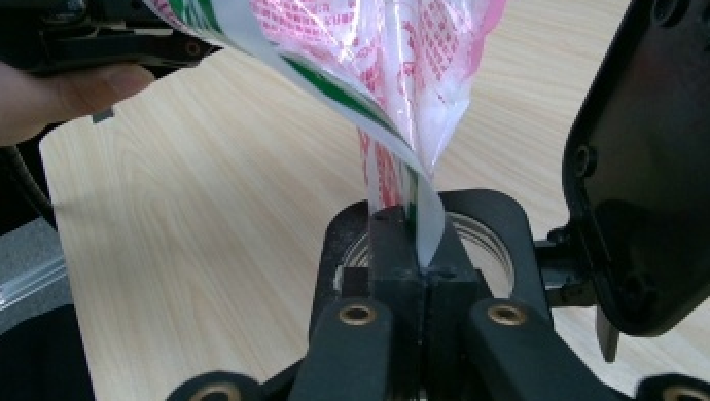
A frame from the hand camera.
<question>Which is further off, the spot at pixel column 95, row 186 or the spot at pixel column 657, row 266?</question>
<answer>The spot at pixel column 95, row 186.</answer>
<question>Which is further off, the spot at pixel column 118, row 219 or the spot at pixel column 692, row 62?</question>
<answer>The spot at pixel column 118, row 219.</answer>
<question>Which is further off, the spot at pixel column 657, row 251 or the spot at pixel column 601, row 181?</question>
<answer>The spot at pixel column 601, row 181.</answer>
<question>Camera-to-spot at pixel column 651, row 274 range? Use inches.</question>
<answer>4.0 inches.</answer>
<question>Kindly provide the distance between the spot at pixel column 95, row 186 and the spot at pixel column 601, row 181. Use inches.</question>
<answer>15.0 inches.</answer>
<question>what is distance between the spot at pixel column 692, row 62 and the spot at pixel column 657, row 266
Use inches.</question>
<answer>1.8 inches.</answer>
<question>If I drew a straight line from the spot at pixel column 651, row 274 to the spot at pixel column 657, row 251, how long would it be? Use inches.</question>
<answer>0.2 inches.</answer>
